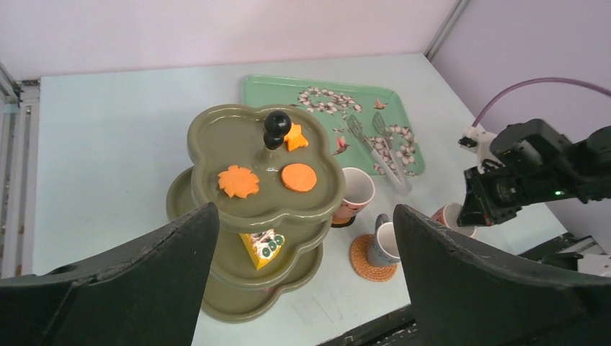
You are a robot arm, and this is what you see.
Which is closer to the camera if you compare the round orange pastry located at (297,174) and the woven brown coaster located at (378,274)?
The round orange pastry, it seems.
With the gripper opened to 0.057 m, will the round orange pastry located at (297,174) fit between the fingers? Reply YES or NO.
YES.
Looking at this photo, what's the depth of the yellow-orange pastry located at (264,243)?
Approximately 40.4 cm.
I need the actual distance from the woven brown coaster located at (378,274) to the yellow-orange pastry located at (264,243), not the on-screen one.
Looks like 29.5 cm.
